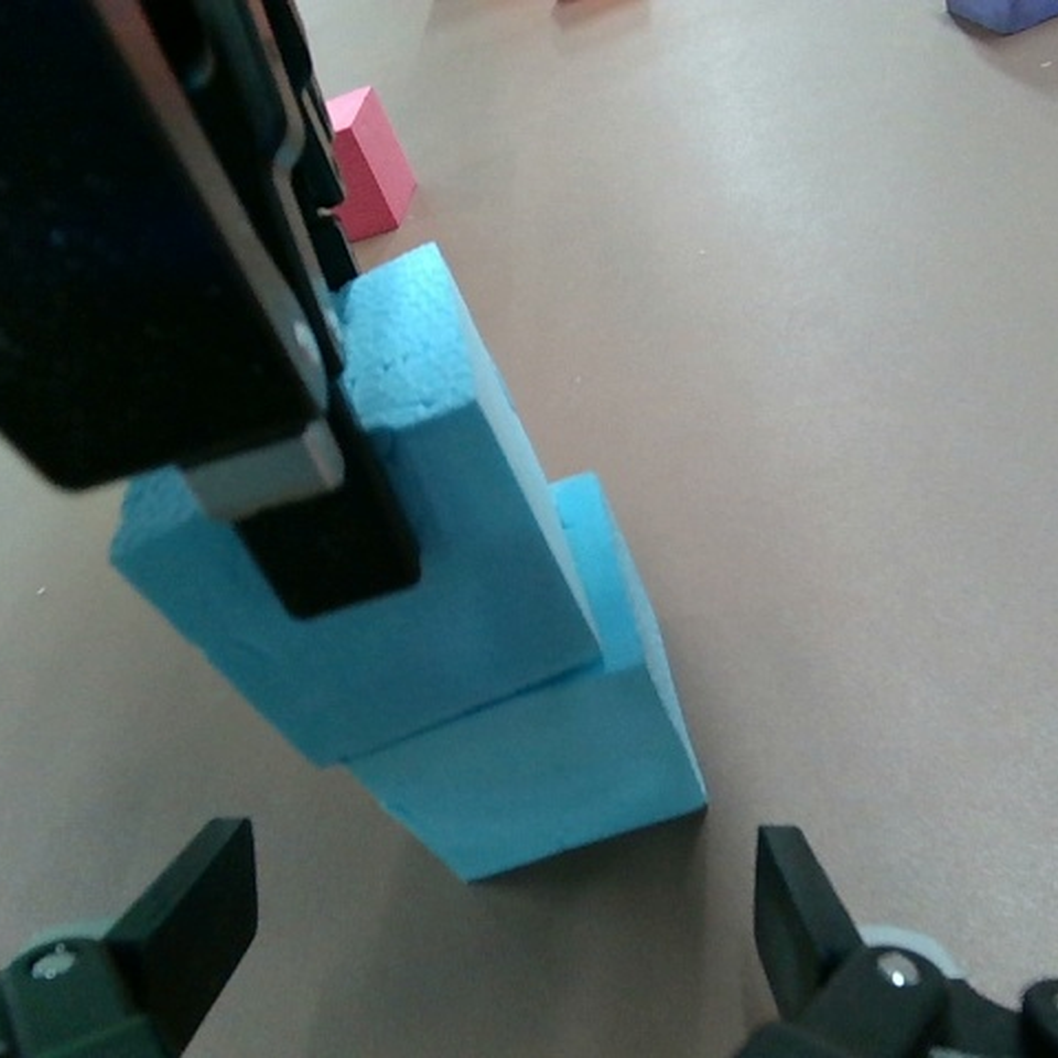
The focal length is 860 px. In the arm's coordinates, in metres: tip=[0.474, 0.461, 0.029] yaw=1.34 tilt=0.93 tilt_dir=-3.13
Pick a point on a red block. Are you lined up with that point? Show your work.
Red block: pixel (375, 170)
Where the gripper would land, going straight down: (513, 842)
Gap right in the image ≈ -0.093 m
Gap up in the image ≈ 0.393 m
Image right, in the arm's axes = (cos(yaw), sin(yaw)) = (cos(1.34), sin(1.34)) = (0.229, 0.973)
Image up, in the arm's axes = (-sin(yaw), cos(yaw)) = (-0.973, 0.229)
Move = gap right · image right + gap up · image up = -0.093 · (0.229, 0.973) + 0.393 · (-0.973, 0.229) = (-0.404, 0.000) m
Target = tip + move = (0.474, 0.461) + (-0.404, 0.000) = (0.070, 0.461) m
Length of the move = √((-0.404)² + 0.000²) = 0.404 m
Lined up (within 0.02 m)? 0.404 ≥ 0.02, so no
